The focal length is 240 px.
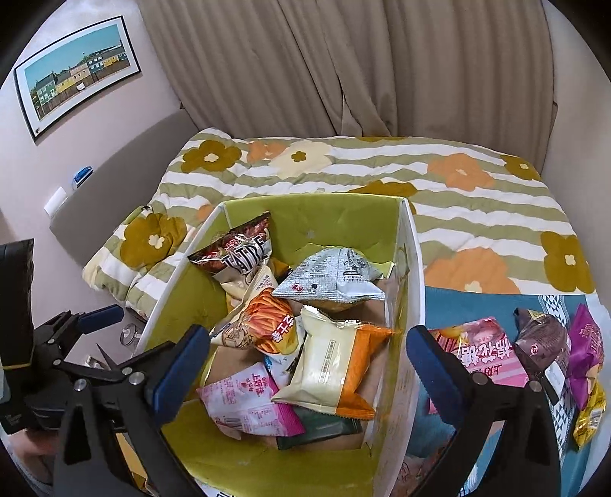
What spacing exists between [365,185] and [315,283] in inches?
22.62

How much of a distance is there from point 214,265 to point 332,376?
0.17 metres

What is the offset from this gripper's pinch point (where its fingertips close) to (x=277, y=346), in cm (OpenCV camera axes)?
(-2.7, 4.0, 7.2)

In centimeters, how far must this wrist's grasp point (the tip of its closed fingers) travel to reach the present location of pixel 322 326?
8.7

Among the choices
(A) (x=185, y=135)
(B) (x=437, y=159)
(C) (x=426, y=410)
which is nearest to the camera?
(C) (x=426, y=410)

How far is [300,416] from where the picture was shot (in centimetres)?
19.5

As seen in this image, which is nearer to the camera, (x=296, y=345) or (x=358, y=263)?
(x=296, y=345)

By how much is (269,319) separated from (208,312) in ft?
0.39

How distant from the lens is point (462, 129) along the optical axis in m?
0.80

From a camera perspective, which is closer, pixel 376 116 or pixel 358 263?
pixel 358 263

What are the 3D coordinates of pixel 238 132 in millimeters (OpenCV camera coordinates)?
(-379, -731, 1151)

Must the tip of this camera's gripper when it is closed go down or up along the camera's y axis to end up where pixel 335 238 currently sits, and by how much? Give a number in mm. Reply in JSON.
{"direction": "up", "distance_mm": 64}

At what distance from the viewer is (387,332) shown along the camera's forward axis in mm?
207

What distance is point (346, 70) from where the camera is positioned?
747 millimetres

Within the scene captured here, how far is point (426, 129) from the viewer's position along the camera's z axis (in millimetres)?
867

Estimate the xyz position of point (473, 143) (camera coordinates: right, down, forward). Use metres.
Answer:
(0.817, -0.571, 0.813)

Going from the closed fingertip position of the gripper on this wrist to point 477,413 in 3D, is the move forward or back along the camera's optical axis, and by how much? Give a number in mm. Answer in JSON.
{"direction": "back", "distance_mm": 83}

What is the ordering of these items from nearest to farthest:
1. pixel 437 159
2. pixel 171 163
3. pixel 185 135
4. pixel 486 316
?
pixel 486 316 → pixel 437 159 → pixel 171 163 → pixel 185 135

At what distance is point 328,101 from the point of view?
0.90 meters

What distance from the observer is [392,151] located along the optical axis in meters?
0.80

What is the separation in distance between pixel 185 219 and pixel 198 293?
60.1 centimetres

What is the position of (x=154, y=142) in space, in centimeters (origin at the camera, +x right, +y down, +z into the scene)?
(-74.6, -59.0, 86.8)

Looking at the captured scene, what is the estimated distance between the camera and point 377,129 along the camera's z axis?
3.037 feet

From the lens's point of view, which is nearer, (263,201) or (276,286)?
(276,286)

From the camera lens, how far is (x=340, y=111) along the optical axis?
93.1cm

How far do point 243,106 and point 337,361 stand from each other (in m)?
1.31

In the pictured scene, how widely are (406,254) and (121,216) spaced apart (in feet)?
3.38
